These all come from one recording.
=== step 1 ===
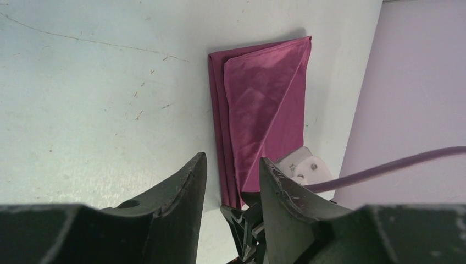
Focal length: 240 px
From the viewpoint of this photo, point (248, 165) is 37.6 cm away.
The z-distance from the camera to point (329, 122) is 62.6 cm.
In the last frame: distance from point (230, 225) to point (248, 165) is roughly 9.4 cm
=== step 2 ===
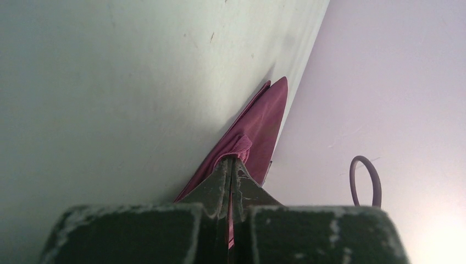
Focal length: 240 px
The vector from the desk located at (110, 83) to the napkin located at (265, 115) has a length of 15.5 cm.
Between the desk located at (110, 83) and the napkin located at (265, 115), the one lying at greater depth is the napkin.
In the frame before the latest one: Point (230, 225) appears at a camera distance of 32.8 cm.
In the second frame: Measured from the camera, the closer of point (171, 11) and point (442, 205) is point (171, 11).
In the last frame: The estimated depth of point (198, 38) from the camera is 7.2 cm.
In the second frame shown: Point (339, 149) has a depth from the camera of 75.4 cm.
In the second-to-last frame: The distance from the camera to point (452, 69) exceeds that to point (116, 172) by 44.8 cm.
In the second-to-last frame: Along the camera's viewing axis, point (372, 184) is 80.2 cm out.
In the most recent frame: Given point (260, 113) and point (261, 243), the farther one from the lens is point (260, 113).
